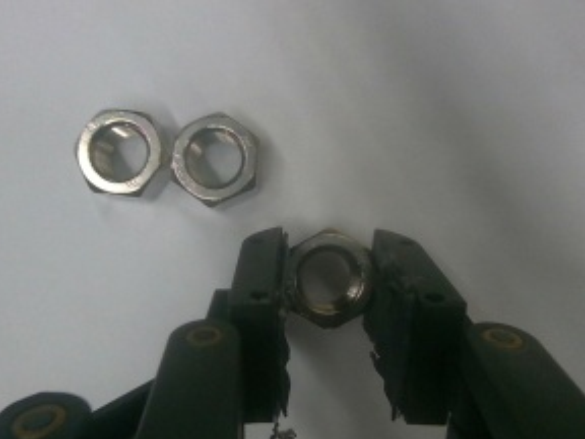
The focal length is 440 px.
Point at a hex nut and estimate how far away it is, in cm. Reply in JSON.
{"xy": [336, 311], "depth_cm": 9.4}
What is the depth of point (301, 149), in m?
0.119
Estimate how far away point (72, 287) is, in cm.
11.9
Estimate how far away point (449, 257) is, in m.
0.118
